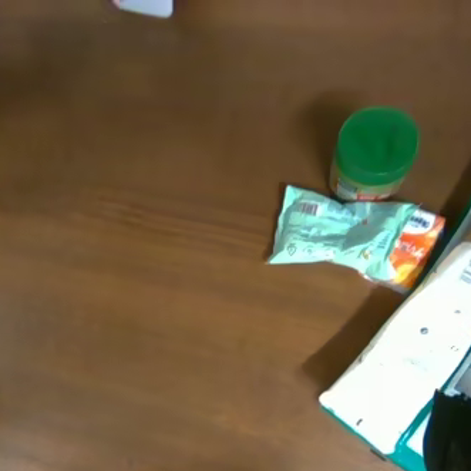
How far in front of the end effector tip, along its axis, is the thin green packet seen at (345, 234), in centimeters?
32.6
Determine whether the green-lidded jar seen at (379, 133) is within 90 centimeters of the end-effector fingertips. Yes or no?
yes
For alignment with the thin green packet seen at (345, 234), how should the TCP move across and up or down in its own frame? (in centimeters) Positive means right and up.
14.7, -8.9
